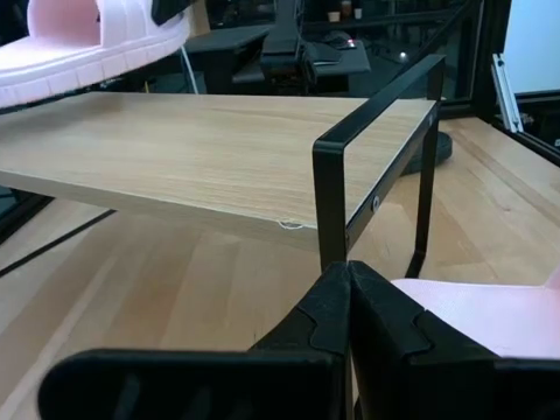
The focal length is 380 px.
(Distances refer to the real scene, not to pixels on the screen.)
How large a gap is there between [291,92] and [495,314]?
21.92 inches

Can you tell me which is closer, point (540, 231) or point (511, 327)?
point (511, 327)

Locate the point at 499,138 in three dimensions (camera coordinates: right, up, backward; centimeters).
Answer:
(36.5, 11.9, -59.7)

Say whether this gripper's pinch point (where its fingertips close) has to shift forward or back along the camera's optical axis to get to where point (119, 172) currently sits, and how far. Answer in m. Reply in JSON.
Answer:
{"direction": "forward", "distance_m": 0.120}

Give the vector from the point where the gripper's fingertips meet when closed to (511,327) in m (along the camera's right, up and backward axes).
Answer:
(0.132, -0.056, -0.124)

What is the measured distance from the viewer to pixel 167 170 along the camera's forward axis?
0.222m

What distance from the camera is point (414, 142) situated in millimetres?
229

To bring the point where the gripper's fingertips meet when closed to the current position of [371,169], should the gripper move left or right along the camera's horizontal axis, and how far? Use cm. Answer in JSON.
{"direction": "right", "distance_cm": 2.7}

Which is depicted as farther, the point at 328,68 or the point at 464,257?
the point at 328,68

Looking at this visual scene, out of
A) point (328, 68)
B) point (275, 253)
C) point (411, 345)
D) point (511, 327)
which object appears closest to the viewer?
point (411, 345)

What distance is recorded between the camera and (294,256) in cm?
38.2

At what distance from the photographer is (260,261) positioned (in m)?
0.378

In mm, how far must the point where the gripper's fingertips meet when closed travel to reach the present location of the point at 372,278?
18

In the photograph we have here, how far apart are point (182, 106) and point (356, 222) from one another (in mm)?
258

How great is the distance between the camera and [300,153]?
220 mm

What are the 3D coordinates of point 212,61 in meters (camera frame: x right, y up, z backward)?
(-0.169, 0.380, -0.983)

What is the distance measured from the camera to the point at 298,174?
7.71 inches

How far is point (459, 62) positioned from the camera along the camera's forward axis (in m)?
0.694

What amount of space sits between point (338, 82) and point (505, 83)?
0.407 m

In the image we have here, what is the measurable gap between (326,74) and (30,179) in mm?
806

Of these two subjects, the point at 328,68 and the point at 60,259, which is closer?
the point at 60,259

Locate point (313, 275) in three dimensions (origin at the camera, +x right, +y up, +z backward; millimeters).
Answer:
(32, -61, -349)

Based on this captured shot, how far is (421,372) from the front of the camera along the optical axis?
0.050 meters

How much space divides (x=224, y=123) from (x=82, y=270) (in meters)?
0.234

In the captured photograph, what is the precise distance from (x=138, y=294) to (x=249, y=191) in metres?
0.227

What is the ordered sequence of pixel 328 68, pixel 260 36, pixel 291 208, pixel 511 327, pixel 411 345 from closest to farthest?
pixel 411 345 → pixel 291 208 → pixel 511 327 → pixel 328 68 → pixel 260 36

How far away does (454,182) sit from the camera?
47.6cm
